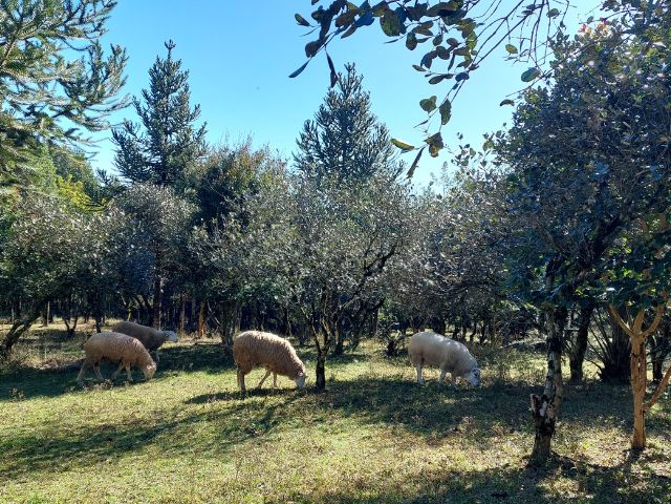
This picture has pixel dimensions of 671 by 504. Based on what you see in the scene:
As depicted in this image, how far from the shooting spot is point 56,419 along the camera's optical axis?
10.9 meters

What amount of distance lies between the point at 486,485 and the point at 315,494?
2.29m

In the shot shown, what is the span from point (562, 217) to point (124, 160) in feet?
109

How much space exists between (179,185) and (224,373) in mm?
19574

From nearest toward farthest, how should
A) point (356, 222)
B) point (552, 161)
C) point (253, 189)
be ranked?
point (552, 161) → point (356, 222) → point (253, 189)

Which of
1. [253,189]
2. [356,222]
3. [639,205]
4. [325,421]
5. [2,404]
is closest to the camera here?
[639,205]

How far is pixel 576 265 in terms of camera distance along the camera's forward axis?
5891 mm

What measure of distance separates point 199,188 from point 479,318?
15.5m

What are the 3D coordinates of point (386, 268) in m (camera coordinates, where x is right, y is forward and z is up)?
(1.59, 14.98, -0.51)

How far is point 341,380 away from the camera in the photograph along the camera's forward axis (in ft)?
48.6

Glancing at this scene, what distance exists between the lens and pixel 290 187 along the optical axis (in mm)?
15180

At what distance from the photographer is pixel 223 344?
20.8 metres

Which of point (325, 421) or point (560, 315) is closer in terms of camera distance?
point (560, 315)

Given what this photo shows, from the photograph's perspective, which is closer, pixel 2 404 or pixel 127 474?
pixel 127 474

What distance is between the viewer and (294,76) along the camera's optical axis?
6.53 feet

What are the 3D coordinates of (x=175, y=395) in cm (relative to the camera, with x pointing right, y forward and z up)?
(-443, 1325, -396)

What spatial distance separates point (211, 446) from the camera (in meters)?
8.57

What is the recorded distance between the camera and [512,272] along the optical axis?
5926 millimetres

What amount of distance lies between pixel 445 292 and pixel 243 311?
25022 millimetres

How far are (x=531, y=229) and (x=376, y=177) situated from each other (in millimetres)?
10747

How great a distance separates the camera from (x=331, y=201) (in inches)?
579

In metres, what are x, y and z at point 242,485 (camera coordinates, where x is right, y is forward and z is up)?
(-1.26, 6.48, -3.16)

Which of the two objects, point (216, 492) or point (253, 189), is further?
point (253, 189)
